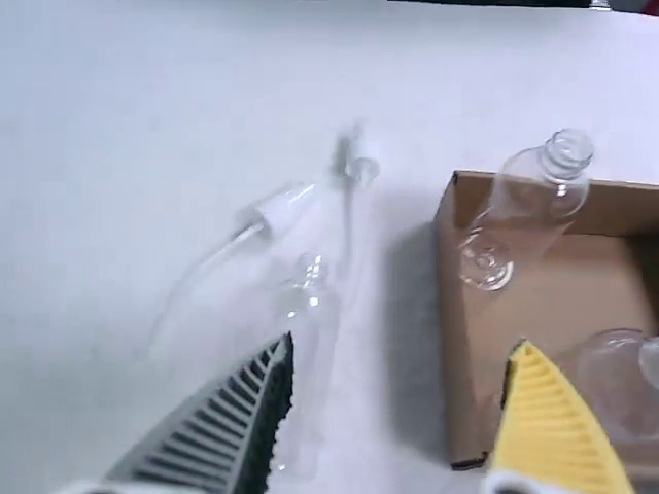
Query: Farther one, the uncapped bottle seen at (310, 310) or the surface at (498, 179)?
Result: The uncapped bottle seen at (310, 310).
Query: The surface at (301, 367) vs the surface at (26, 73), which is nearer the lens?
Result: The surface at (301, 367).
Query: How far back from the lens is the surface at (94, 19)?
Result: 37.7 cm.
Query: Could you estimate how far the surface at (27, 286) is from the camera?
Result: 27.1 cm.
